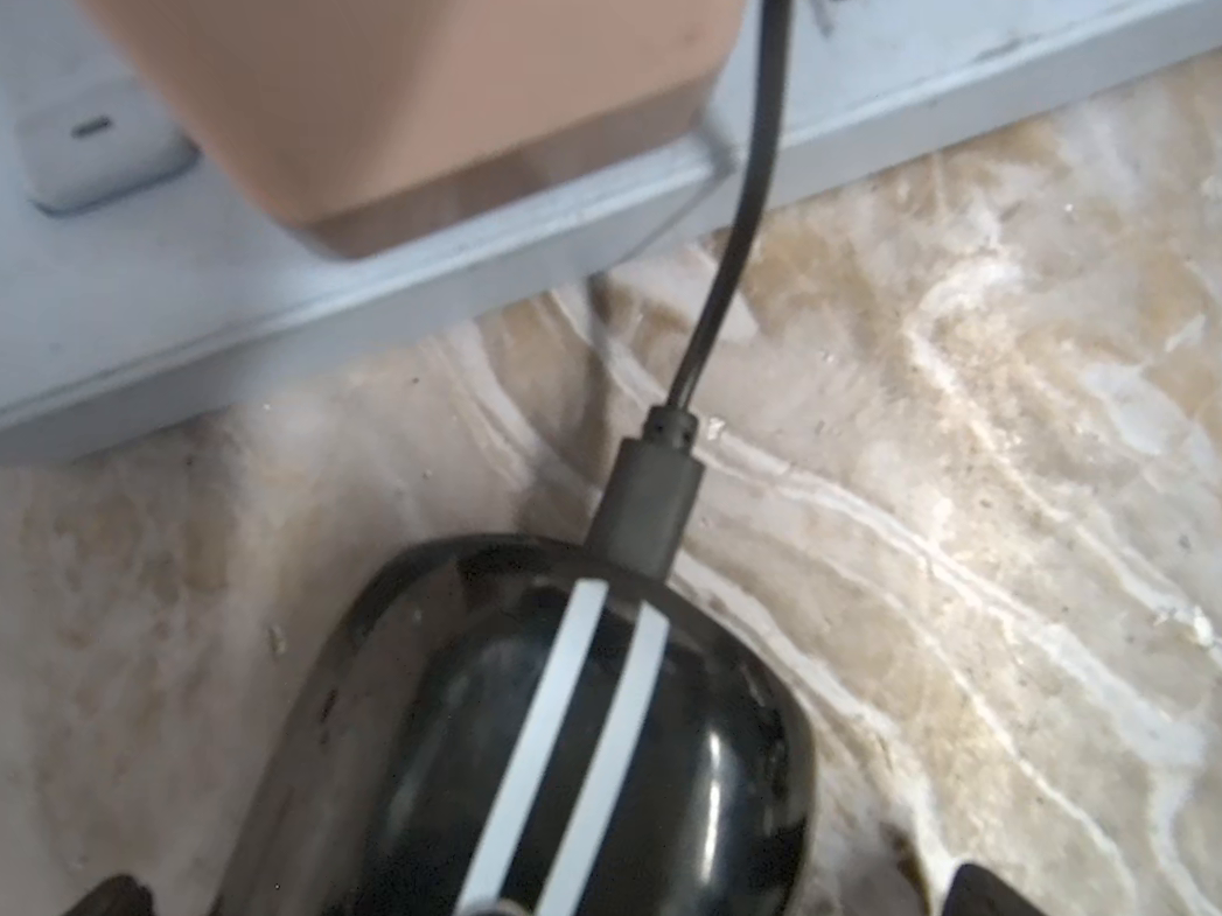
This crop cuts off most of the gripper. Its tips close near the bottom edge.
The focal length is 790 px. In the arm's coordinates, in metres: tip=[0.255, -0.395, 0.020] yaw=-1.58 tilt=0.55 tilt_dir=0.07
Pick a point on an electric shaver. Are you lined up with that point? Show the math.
Electric shaver: pixel (594, 734)
Where the gripper would land: (547, 910)
Gap right in the image ≈ 0.006 m
Gap up in the image ≈ 0.026 m
Image right, in the arm's axes = (cos(yaw), sin(yaw)) = (cos(-1.58), sin(-1.58)) = (-0.009, -1.000)
Image up, in the arm's axes = (-sin(yaw), cos(yaw)) = (1.000, -0.009)
Move = gap right · image right + gap up · image up = 0.006 · (-0.009, -1.000) + 0.026 · (1.000, -0.009) = (0.026, -0.006) m
Target = tip + move = (0.255, -0.395) + (0.026, -0.006) = (0.281, -0.401) m
Length of the move = √(0.026² + (-0.006)²) = 0.027 m
Lined up (within 0.02 m)? 0.027 ≥ 0.02, so no
